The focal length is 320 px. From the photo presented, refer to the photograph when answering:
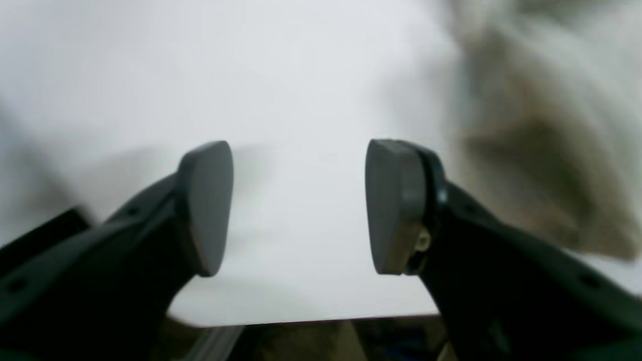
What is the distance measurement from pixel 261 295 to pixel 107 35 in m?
0.23

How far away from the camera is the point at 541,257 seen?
0.06 m

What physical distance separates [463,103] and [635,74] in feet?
0.21

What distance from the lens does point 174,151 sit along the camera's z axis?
0.23 m

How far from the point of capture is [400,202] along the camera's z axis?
0.08 meters

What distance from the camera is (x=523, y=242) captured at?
0.07 metres

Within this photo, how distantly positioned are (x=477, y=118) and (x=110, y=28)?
226mm

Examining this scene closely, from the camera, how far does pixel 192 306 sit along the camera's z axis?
0.31 metres

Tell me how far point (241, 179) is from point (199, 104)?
57 millimetres

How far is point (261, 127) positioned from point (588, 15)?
16.1 cm

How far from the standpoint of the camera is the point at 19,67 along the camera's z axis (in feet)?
0.75

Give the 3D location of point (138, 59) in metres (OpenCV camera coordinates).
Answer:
(-0.120, -0.079, 0.200)

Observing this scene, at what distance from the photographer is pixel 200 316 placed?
0.31 metres

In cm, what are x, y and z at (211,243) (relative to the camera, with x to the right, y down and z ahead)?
(-3.3, 1.9, 9.4)

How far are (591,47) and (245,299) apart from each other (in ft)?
0.92

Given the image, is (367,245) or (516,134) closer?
(516,134)

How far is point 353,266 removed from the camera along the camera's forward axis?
0.22m

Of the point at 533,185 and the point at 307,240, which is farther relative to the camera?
the point at 307,240

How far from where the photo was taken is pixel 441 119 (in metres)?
0.16

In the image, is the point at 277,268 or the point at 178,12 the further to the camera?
the point at 277,268

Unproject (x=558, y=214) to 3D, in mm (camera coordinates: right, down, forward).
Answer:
(116, 17, 159)
